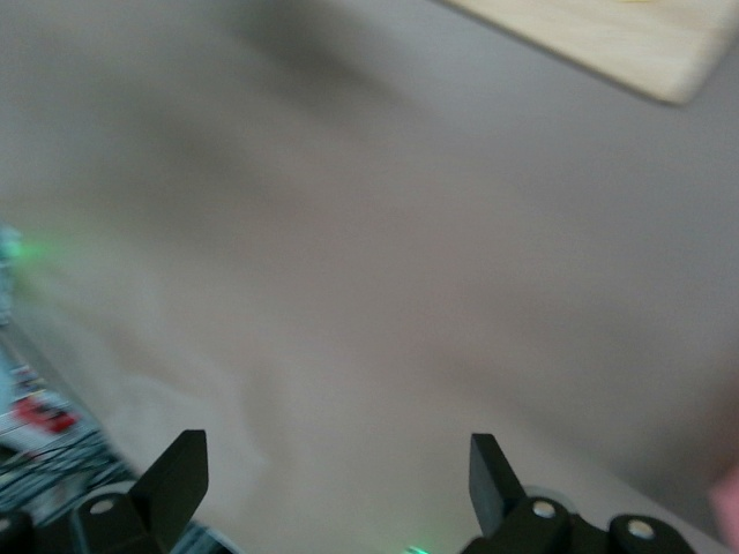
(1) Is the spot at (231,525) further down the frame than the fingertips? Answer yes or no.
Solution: yes
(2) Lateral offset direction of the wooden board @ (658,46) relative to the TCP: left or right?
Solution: right
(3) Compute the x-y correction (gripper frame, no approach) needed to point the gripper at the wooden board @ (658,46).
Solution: right by 25.8 centimetres; up by 23.2 centimetres
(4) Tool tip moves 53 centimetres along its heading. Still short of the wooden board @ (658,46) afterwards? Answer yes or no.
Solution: no
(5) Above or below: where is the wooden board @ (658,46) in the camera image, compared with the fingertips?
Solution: above
